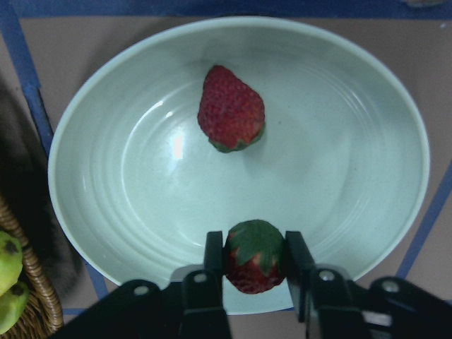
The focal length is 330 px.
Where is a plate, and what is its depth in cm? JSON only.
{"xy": [335, 172], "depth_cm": 18.9}
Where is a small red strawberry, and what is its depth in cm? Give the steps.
Position in the image: (231, 116)
Edges: (203, 87), (256, 140)
Span in the image = sqrt((256 - 203)^2 + (140 - 87)^2) = 75 px
Physical span ≈ 3.4 cm
Distance = focal length * physical span / span in the image = 330 * 3.4 / 75 = 15.0 cm
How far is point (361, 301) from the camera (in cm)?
10.5
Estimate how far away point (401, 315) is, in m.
0.094
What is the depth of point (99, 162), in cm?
17.1
